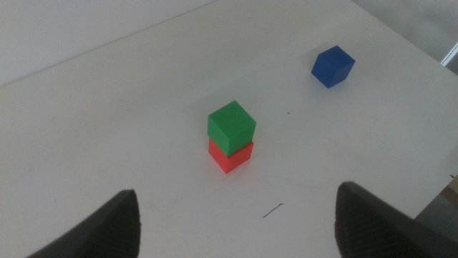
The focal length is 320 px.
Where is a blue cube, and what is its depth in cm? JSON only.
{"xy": [334, 63], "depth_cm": 61.3}
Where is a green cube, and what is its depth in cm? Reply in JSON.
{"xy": [231, 122], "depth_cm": 45.2}
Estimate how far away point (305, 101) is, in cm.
62.3
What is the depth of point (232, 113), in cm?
45.9
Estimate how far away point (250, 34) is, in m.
0.73
